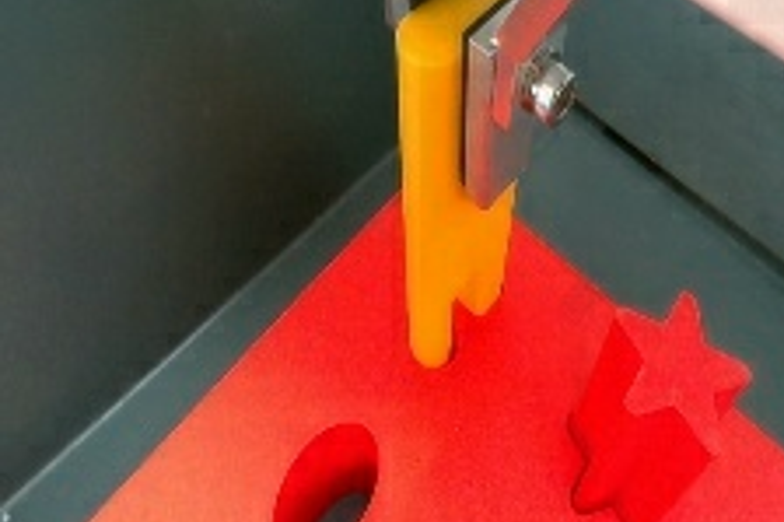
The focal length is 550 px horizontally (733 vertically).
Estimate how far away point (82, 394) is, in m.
0.221
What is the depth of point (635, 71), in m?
0.312
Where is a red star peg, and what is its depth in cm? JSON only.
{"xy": [645, 425], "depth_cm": 14.4}
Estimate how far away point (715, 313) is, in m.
0.268
